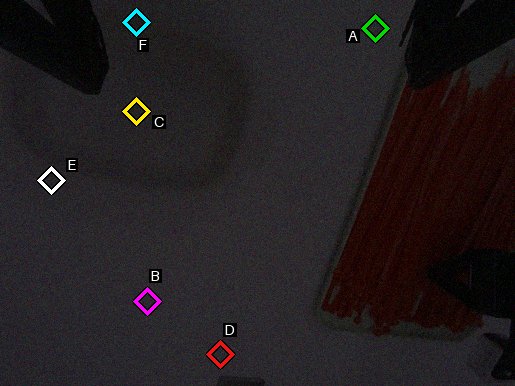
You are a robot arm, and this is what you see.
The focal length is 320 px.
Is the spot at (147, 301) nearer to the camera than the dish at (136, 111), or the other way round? The dish at (136, 111).
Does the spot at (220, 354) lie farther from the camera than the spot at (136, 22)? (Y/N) Y.
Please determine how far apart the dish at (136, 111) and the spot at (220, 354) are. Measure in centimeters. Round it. 31 cm.
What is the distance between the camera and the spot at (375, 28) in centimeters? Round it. 31 cm.
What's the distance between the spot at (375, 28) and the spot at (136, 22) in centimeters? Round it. 23 cm.
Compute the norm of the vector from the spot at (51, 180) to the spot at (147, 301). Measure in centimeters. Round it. 16 cm.
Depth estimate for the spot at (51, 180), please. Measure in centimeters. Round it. 30 cm.
